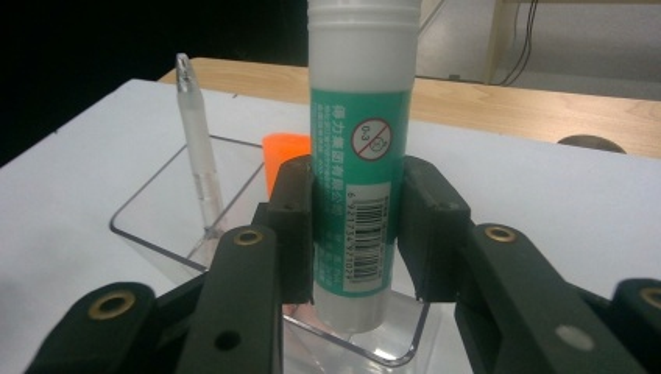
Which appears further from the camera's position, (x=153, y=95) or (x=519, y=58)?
(x=519, y=58)

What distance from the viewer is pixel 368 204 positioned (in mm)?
90

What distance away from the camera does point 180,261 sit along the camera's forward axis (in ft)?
0.392

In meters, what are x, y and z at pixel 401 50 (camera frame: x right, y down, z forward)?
(0.017, -0.032, 0.079)

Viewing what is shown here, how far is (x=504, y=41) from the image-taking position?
142.2cm

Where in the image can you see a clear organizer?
(148, 234)

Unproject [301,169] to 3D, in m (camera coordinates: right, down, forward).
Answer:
(-0.008, -0.005, 0.097)

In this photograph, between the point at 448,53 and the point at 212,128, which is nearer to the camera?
the point at 212,128

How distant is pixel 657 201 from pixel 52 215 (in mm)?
473

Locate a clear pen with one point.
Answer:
(195,141)

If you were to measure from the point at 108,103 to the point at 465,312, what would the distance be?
0.513m

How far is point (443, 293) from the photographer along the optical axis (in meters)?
0.082

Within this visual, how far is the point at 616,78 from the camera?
4.450ft

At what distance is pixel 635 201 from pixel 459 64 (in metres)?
1.608

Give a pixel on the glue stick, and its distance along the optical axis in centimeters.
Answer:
[359, 117], 8.3 centimeters

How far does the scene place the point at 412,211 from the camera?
0.285ft

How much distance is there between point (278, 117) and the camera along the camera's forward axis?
1.161 feet

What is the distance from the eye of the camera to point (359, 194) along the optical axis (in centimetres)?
8.9

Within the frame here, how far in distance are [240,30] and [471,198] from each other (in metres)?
1.267

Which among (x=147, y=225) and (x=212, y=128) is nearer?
(x=147, y=225)
